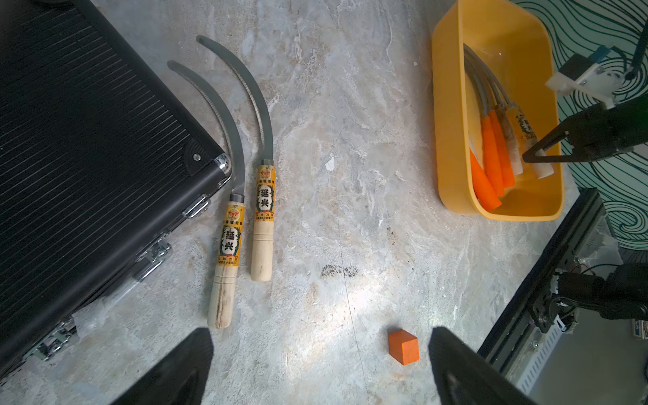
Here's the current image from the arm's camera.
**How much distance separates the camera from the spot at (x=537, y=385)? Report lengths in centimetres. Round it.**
around 44 cm

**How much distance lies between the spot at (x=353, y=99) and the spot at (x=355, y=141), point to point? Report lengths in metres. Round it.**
around 0.06 m

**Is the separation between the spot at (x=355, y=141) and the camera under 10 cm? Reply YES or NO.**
NO

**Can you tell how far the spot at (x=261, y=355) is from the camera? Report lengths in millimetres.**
around 273 mm

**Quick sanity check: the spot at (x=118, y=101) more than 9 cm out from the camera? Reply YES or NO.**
YES

